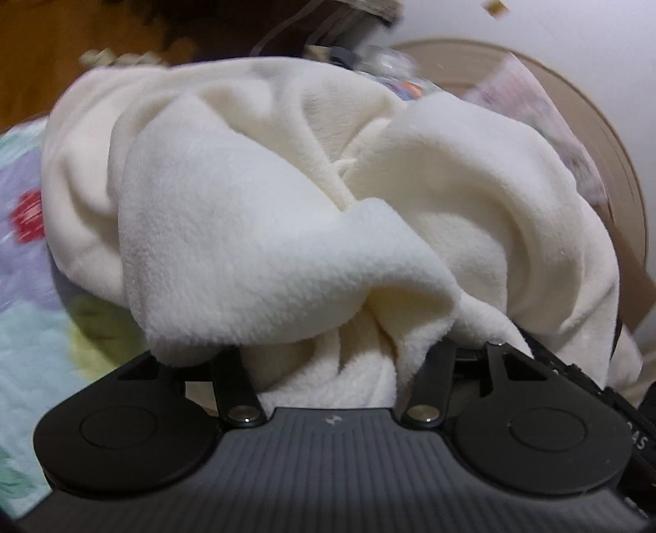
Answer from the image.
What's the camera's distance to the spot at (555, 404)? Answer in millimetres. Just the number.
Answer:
53
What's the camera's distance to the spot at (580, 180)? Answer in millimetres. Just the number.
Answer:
845
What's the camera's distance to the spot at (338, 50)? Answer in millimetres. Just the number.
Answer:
1098
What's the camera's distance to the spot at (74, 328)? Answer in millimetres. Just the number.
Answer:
151
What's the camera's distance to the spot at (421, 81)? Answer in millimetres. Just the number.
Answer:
996
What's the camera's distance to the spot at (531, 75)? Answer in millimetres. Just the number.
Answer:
824
